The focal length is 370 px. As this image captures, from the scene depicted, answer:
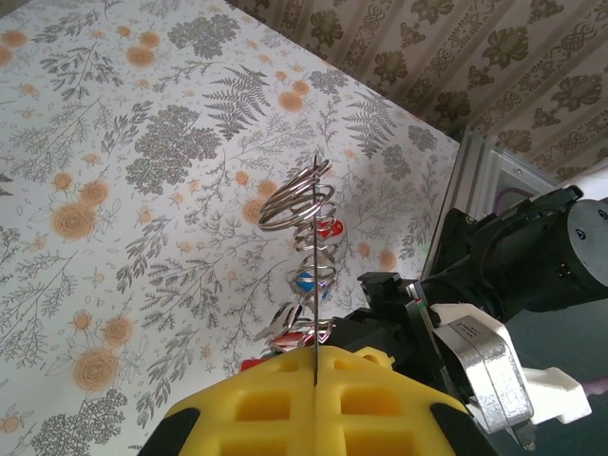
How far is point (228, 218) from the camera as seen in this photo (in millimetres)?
495

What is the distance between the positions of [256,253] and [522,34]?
0.527m

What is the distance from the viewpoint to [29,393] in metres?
0.356

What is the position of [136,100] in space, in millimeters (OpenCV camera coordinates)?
(-245, -184, 527)

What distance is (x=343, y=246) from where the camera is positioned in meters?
0.530

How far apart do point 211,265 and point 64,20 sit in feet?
1.442

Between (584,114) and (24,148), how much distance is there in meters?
0.842

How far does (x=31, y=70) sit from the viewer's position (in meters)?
0.497

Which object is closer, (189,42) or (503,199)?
(189,42)

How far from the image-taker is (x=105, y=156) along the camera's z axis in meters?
0.479

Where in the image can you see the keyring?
(313, 237)

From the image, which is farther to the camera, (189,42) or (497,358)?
(189,42)

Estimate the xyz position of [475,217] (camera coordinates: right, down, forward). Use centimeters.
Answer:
(28.9, -2.0, 63.3)

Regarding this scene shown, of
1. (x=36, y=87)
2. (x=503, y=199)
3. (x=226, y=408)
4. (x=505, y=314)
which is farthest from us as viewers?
(x=503, y=199)

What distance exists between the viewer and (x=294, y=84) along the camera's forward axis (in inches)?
24.97

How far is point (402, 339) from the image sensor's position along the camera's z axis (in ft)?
0.725

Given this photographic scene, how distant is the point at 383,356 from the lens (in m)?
0.211

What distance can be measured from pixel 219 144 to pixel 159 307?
246mm
